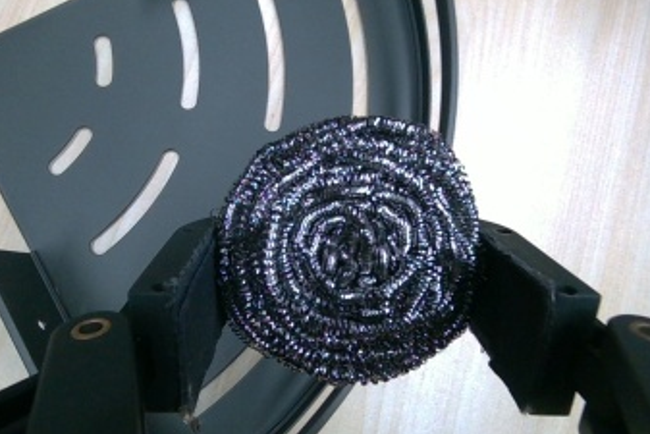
1. Would the round steel scourer be too wide to fit between fingers spread 9 centimeters apart? Answer yes or no.
No
2. Which side of the image would the dark fan-shaped slotted rack at pixel (27, 93) move toward on its way to the round steel scourer, the left or the right?
Right
3. In the picture, does the path from the dark fan-shaped slotted rack at pixel (27, 93) to the round steel scourer go down or up?
Down
4. Camera-relative depth: does the round steel scourer move closer or farther to get to the dark fan-shaped slotted rack at pixel (27, 93)?
Farther
